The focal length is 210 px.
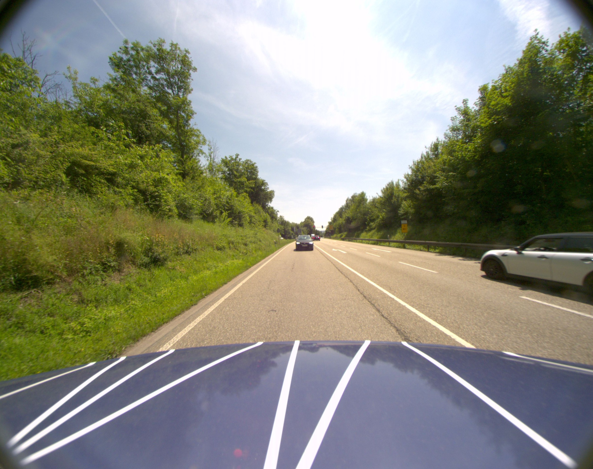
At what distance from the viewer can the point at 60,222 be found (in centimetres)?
537

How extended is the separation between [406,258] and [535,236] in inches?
243

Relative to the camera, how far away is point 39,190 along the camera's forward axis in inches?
241

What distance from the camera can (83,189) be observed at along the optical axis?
24.0ft

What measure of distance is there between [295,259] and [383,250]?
9.40 m

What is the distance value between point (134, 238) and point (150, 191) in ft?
15.7

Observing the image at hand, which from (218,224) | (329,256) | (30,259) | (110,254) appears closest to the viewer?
(30,259)

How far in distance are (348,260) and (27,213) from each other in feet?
40.1

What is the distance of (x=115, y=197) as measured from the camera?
859 cm

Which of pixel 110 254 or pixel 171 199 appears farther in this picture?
pixel 171 199

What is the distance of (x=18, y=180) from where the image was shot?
18.8 feet

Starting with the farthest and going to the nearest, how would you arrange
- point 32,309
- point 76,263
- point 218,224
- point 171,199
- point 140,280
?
1. point 218,224
2. point 171,199
3. point 140,280
4. point 76,263
5. point 32,309

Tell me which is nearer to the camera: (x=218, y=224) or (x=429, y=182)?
(x=218, y=224)

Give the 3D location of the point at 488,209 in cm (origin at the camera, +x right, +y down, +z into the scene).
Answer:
(1377, -196, 1502)

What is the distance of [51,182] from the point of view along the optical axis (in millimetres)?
6266

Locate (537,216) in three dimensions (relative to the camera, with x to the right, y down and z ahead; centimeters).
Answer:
(1365, -115, 1183)

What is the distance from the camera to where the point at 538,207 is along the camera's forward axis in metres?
11.5

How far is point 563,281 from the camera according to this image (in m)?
4.67

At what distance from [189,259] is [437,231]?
2094 centimetres

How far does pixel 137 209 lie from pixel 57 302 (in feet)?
19.9

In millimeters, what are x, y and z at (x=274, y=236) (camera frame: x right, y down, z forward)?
(-4258, 20, 38327)

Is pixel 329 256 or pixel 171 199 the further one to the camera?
pixel 329 256

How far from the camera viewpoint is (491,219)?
15502 millimetres
